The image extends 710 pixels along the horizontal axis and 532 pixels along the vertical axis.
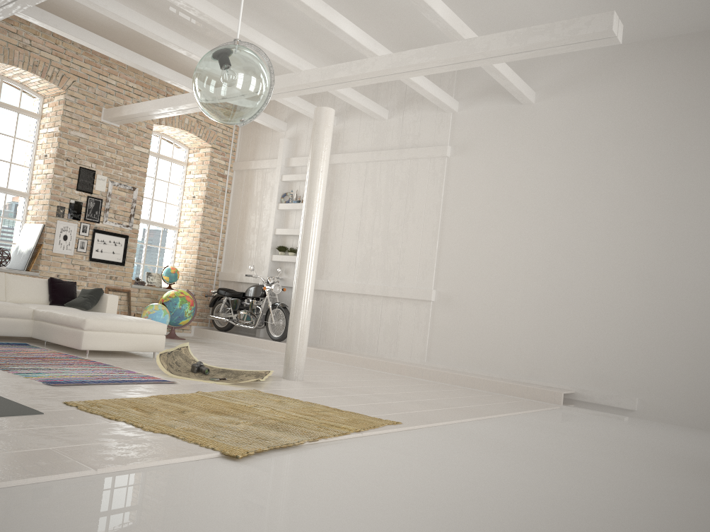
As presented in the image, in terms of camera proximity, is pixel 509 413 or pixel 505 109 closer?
pixel 509 413

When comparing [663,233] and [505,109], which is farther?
[505,109]

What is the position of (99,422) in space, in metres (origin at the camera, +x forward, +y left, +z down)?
(3.54, 1.49, 0.92)

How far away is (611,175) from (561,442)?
4508mm

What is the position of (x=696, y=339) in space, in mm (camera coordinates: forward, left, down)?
(7998, -3950, 858)

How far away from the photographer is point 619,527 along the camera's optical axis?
3.15m

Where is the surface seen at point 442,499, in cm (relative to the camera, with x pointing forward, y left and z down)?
(313, -41, 113)

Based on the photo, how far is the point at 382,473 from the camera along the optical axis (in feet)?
11.4

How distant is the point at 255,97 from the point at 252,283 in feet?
27.3

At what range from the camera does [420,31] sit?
8.86m

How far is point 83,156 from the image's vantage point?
381 inches

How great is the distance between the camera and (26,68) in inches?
347

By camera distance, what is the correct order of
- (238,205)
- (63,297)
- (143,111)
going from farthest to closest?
1. (238,205)
2. (143,111)
3. (63,297)

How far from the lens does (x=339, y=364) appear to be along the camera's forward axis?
9870mm

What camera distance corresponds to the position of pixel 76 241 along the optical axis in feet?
31.7

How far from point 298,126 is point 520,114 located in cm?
412

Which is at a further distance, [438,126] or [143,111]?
[438,126]

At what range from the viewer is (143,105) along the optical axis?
9334 mm

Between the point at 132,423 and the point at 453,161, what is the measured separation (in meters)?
7.40

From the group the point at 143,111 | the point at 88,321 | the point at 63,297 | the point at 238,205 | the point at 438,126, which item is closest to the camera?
the point at 88,321

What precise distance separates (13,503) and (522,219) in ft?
26.6

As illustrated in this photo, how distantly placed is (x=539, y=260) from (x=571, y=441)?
392cm

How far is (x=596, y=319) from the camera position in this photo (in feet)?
28.2
